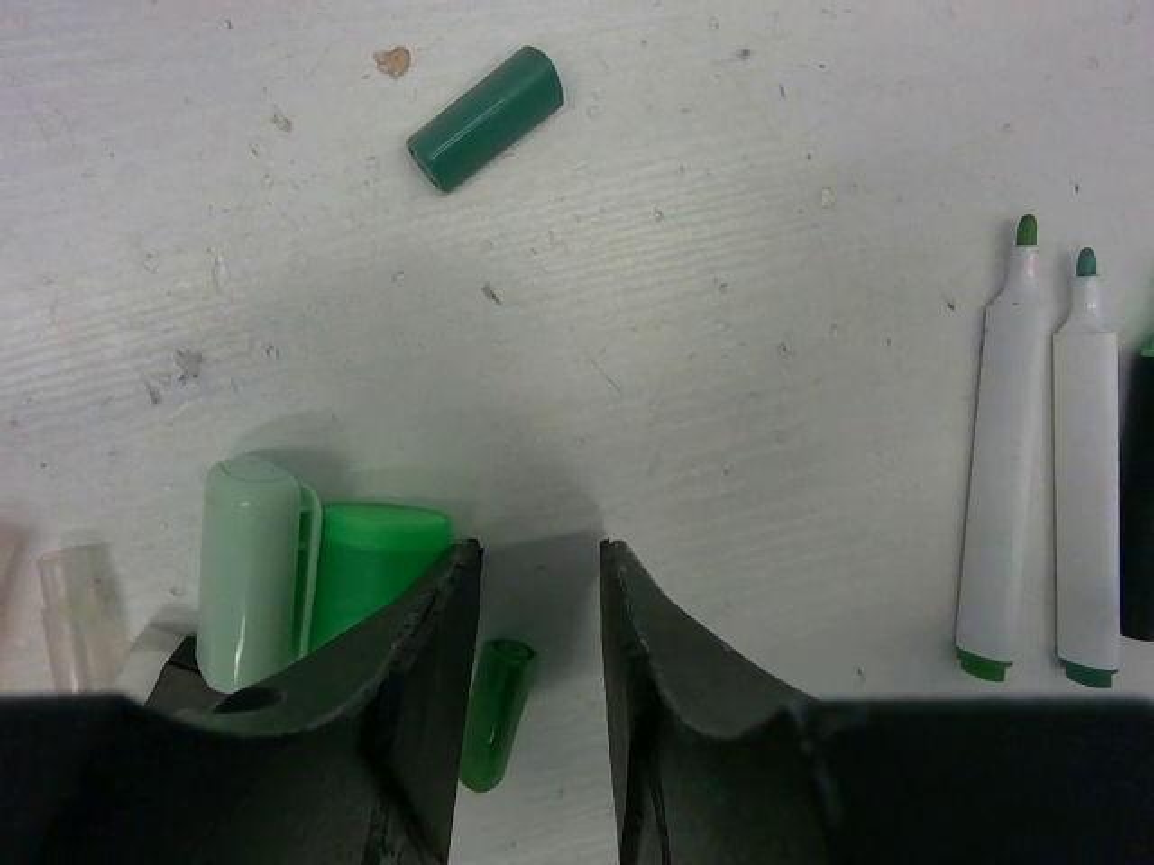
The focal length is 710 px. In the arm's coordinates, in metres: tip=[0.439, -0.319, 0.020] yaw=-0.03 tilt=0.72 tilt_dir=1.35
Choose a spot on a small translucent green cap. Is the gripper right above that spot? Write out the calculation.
Small translucent green cap: at (496, 712)
Where the gripper would land: (545, 545)
Gap right in the picture ≈ -0.012 m
Gap up in the picture ≈ -0.035 m
Picture right, in the arm's axes = (cos(yaw), sin(yaw)) = (cos(-0.03), sin(-0.03)) = (1.000, -0.030)
Picture up, in the arm's axes = (-sin(yaw), cos(yaw)) = (0.030, 1.000)
Move = gap right × picture right + gap up × picture up = -0.012 × (1.000, -0.030) + (-0.035) × (0.030, 1.000) = (-0.013, -0.035) m
Target = tip + move = (0.439, -0.319) + (-0.013, -0.035) = (0.426, -0.354) m
Length of the move = √((-0.013)² + (-0.035)²) = 0.037 m
Lined up (within 0.02 m)? 0.037 ≥ 0.02, so no
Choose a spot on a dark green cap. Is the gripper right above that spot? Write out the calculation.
Dark green cap: at (484, 121)
Where the gripper would land: (545, 545)
Gap right in the picture ≈ -0.014 m
Gap up in the picture ≈ 0.085 m
Picture right, in the arm's axes = (cos(yaw), sin(yaw)) = (cos(-0.03), sin(-0.03)) = (1.000, -0.030)
Picture up, in the arm's axes = (-sin(yaw), cos(yaw)) = (0.030, 1.000)
Move = gap right × picture right + gap up × picture up = -0.014 × (1.000, -0.030) + 0.085 × (0.030, 1.000) = (-0.011, 0.085) m
Target = tip + move = (0.439, -0.319) + (-0.011, 0.085) = (0.428, -0.234) m
Length of the move = √((-0.011)² + 0.085²) = 0.086 m
Lined up (within 0.02 m)? 0.086 ≥ 0.02, so no
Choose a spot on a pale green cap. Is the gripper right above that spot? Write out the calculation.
Pale green cap: at (249, 568)
Where the gripper would land: (545, 545)
Gap right in the picture ≈ -0.057 m
Gap up in the picture ≈ 0.003 m
Picture right, in the arm's axes = (cos(yaw), sin(yaw)) = (cos(-0.03), sin(-0.03)) = (1.000, -0.030)
Picture up, in the arm's axes = (-sin(yaw), cos(yaw)) = (0.030, 1.000)
Move = gap right × picture right + gap up × picture up = -0.057 × (1.000, -0.030) + 0.003 × (0.030, 1.000) = (-0.057, 0.005) m
Target = tip + move = (0.439, -0.319) + (-0.057, 0.005) = (0.382, -0.314) m
Length of the move = √((-0.057)² + 0.005²) = 0.057 m
Lined up (within 0.02 m)? 0.057 ≥ 0.02, so no
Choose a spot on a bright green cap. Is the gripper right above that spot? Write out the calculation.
Bright green cap: at (370, 557)
Where the gripper would land: (545, 545)
Gap right in the picture ≈ -0.036 m
Gap up in the picture ≈ 0.003 m
Picture right, in the arm's axes = (cos(yaw), sin(yaw)) = (cos(-0.03), sin(-0.03)) = (1.000, -0.030)
Picture up, in the arm's axes = (-sin(yaw), cos(yaw)) = (0.030, 1.000)
Move = gap right × picture right + gap up × picture up = -0.036 × (1.000, -0.030) + 0.003 × (0.030, 1.000) = (-0.036, 0.004) m
Target = tip + move = (0.439, -0.319) + (-0.036, 0.004) = (0.403, -0.315) m
Length of the move = √((-0.036)² + 0.004²) = 0.036 m
Lined up (within 0.02 m)? 0.036 ≥ 0.02, so no
